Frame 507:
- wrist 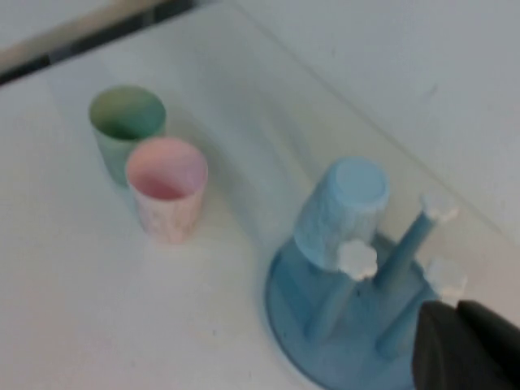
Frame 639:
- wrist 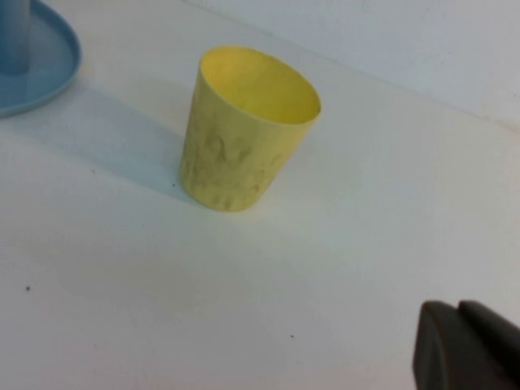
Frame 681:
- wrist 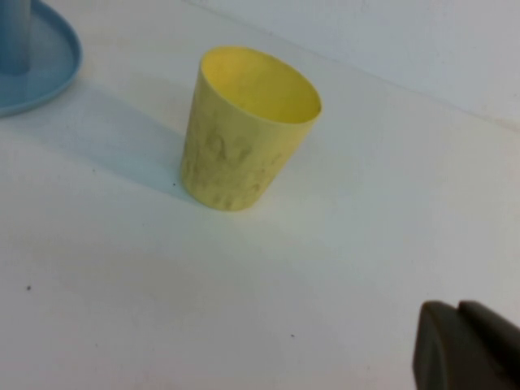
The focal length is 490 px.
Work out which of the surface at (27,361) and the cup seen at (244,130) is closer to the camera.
The surface at (27,361).
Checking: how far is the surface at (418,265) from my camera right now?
37.2 cm.
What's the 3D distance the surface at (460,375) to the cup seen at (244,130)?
20.5 cm.
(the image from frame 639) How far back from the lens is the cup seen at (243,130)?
27.1 cm.
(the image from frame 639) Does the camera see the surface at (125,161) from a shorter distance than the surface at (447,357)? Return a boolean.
False
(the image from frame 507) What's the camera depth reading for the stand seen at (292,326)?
49.3 cm.
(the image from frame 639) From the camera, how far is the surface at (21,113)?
32.4 cm.
